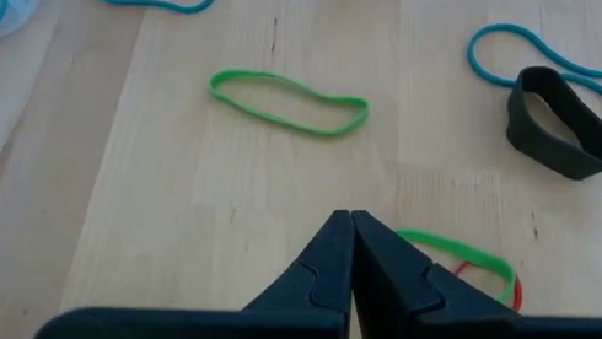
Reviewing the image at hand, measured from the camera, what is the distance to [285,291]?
6.4 centimetres

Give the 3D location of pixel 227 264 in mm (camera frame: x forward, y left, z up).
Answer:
(169, 31, -40)

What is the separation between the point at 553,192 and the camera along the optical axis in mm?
175

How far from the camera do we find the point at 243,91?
0.197m

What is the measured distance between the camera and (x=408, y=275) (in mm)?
69

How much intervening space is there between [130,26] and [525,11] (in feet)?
0.695

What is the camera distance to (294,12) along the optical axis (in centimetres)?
21.2

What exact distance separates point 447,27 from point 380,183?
9.5cm

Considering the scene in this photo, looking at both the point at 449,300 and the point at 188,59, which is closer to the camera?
the point at 449,300

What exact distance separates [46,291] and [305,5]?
184 mm

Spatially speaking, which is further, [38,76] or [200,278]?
[38,76]

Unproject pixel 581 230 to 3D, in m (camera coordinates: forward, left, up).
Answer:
(0.169, -0.120, -0.026)

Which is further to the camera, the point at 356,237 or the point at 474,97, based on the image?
the point at 474,97

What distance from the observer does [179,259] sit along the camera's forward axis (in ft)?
0.557

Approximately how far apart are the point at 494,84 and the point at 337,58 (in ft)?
0.258

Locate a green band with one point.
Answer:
(460, 252)

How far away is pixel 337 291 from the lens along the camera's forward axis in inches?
2.53

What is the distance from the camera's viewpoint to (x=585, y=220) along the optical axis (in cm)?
17.1
